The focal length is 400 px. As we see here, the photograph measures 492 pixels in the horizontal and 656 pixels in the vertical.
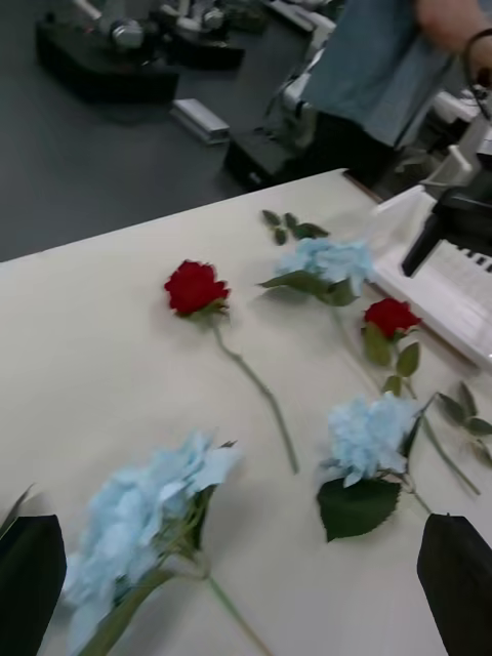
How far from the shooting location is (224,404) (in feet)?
1.611

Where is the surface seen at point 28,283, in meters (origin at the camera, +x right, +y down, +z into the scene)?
(-0.273, -0.057, 0.505)

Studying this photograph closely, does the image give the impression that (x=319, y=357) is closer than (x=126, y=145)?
Yes

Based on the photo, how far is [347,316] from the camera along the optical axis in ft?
2.255

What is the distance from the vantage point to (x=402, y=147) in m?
1.097

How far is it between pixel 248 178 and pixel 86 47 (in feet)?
4.150

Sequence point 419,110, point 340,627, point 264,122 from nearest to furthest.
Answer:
point 340,627
point 419,110
point 264,122

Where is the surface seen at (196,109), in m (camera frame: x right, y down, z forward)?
(-0.313, -1.442, 2.624)

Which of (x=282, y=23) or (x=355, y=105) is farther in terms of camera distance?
(x=282, y=23)

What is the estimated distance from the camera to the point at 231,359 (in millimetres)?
539

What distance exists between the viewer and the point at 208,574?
367 mm

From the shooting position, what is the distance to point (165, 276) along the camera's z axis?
597 mm

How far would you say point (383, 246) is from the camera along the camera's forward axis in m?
0.869

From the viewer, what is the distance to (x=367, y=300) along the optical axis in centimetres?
73.8

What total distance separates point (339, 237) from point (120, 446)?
0.630 m

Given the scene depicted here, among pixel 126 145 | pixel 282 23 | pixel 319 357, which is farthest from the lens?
pixel 282 23

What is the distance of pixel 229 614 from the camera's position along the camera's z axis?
0.353m

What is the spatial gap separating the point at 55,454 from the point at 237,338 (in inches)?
10.70

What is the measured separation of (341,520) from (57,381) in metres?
0.338

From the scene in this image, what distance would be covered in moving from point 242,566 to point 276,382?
0.226 meters

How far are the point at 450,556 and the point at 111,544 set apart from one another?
9.28 inches

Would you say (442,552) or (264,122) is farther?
(264,122)

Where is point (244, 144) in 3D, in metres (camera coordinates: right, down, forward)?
(0.003, -1.072, 2.327)
